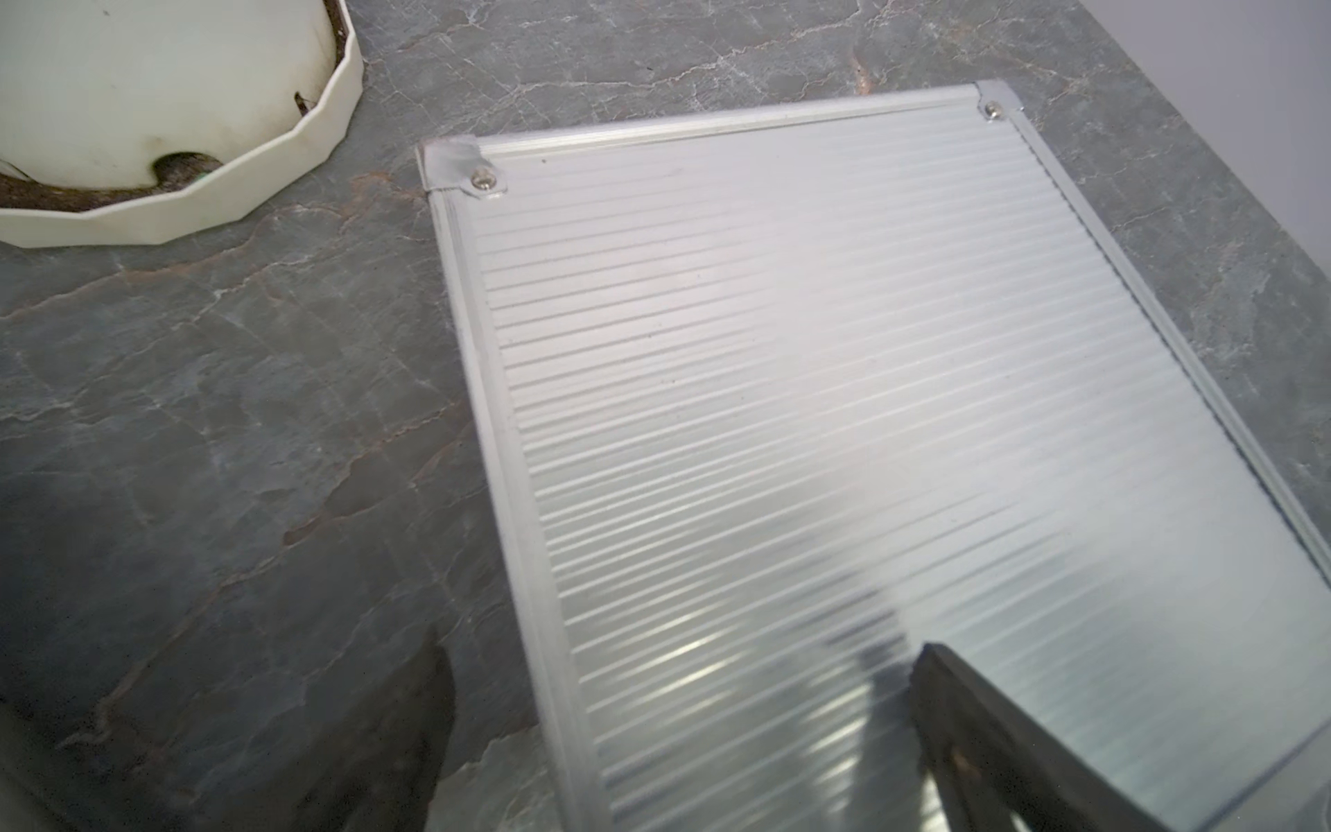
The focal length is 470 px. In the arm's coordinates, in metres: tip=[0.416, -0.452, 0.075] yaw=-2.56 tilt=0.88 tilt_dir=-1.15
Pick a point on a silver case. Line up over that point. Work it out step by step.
Silver case: pixel (829, 432)
Going straight down, the gripper lands at: (668, 674)
Gap right in the picture ≈ 0.036 m
Gap up in the picture ≈ 0.047 m
Picture right, in the arm's axes = (cos(yaw), sin(yaw)) = (cos(-2.56), sin(-2.56)) = (-0.836, -0.549)
Picture up, in the arm's axes = (-sin(yaw), cos(yaw)) = (0.549, -0.836)
Move = gap right × picture right + gap up × picture up = 0.036 × (-0.836, -0.549) + 0.047 × (0.549, -0.836) = (-0.004, -0.059) m
New position = tip + move = (0.416, -0.452) + (-0.004, -0.059) = (0.412, -0.511) m
Distance to move = √((-0.004)² + (-0.059)²) = 0.059 m
Lined up before moving (within 0.02 m)? 0.059 ≥ 0.02, so no
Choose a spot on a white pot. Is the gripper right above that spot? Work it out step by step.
White pot: pixel (144, 108)
Going straight down, the gripper lands at: (668, 674)
Gap right in the picture ≈ -0.161 m
Gap up in the picture ≈ 0.148 m
Picture right, in the arm's axes = (cos(yaw), sin(yaw)) = (cos(-2.56), sin(-2.56)) = (-0.836, -0.549)
Picture up, in the arm's axes = (-sin(yaw), cos(yaw)) = (0.549, -0.836)
Move = gap right × picture right + gap up × picture up = -0.161 × (-0.836, -0.549) + 0.148 × (0.549, -0.836) = (0.216, -0.035) m
New position = tip + move = (0.416, -0.452) + (0.216, -0.035) = (0.632, -0.487) m
Distance to move = √(0.216² + (-0.035)²) = 0.219 m
Lined up (within 0.02 m)? 0.219 ≥ 0.02, so no
